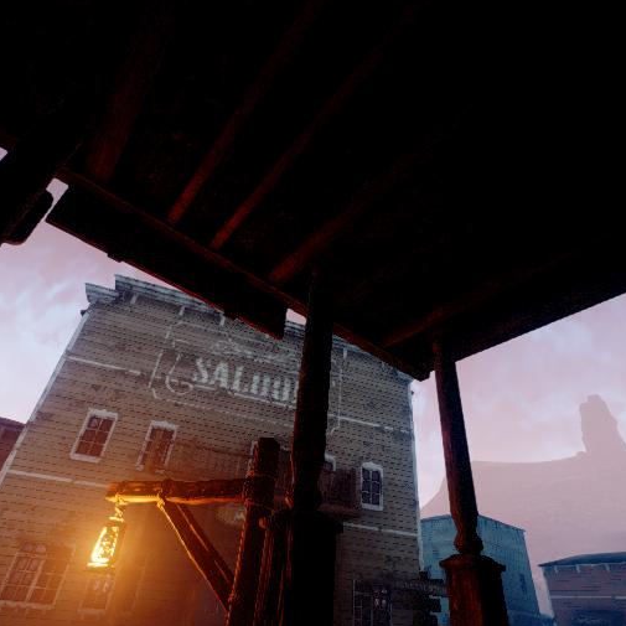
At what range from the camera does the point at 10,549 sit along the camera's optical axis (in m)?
10.6

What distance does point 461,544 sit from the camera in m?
2.95

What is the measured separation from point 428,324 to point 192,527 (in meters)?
2.81

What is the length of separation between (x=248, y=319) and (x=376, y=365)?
15681 millimetres

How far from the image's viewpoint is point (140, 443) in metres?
13.2

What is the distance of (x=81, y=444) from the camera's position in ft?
45.4

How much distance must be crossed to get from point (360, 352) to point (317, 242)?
51.1 ft

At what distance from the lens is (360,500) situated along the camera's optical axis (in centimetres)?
1451

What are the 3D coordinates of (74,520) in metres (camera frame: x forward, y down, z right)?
(11.40, 6.12, -6.99)

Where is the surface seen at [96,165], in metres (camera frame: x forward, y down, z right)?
(2.87, -1.03, -1.53)

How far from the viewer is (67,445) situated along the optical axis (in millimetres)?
12478

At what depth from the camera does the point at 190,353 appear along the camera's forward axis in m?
15.7

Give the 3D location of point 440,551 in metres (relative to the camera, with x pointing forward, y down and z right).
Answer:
(36.70, 22.77, 12.23)

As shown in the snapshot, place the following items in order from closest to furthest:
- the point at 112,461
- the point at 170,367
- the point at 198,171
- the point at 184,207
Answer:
the point at 198,171 < the point at 184,207 < the point at 112,461 < the point at 170,367

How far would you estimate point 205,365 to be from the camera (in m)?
15.7

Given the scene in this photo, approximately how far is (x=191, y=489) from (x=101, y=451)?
39.9 ft

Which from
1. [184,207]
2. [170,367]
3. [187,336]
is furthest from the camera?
[187,336]

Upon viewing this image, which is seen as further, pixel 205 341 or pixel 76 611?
pixel 205 341

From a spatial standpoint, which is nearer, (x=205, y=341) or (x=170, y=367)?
(x=170, y=367)

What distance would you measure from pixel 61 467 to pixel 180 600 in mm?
5381

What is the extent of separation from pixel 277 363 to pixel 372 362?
466 cm

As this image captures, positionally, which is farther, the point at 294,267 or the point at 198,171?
the point at 294,267

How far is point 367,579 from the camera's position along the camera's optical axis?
1301 cm
